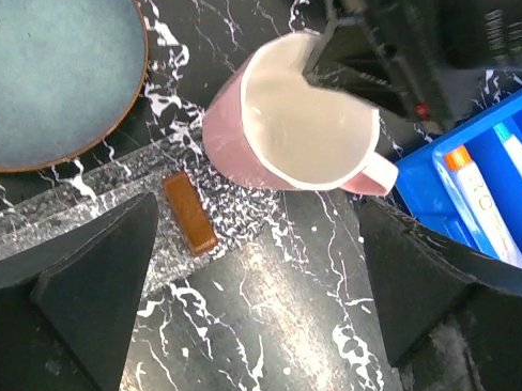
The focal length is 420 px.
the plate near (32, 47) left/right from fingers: left by 202 millimeters
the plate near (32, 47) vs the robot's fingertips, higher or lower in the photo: higher
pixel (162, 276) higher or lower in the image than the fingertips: lower
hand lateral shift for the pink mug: right by 14 millimeters
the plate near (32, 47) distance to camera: 366 millimeters
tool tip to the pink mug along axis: 123 millimeters
